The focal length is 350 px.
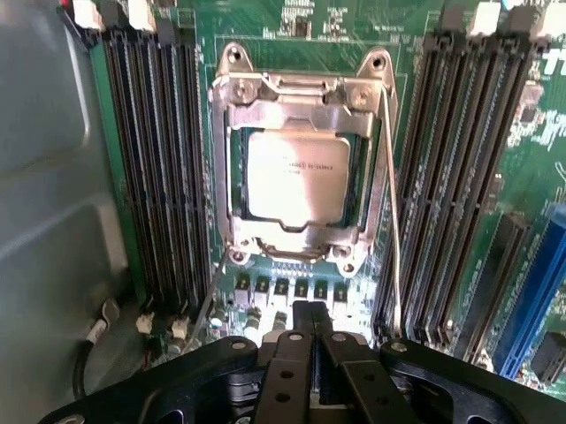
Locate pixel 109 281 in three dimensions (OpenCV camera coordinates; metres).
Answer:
(-0.094, 0.036, 0.188)

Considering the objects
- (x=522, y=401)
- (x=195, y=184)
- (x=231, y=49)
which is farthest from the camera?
(x=195, y=184)

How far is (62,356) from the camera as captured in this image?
15.8 cm

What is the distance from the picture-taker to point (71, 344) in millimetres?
163

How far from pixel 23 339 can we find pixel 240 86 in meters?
0.131

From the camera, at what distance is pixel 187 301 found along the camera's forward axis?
0.643ft

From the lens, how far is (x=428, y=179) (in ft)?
0.486

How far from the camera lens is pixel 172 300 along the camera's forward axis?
19.8 centimetres

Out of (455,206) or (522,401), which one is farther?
(455,206)

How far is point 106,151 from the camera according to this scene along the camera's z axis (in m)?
0.167

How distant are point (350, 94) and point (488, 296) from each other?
118 mm

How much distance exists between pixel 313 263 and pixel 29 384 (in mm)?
133

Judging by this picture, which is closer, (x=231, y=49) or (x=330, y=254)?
(x=231, y=49)

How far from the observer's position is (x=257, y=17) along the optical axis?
0.133m

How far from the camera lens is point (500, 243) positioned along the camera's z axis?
0.515 ft

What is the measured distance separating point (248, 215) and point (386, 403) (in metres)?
0.106

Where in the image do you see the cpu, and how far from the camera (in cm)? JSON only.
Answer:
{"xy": [295, 182], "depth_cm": 15.2}

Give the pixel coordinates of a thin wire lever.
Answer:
(394,221)

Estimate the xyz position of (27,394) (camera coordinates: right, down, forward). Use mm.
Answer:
(-104, 73, 141)
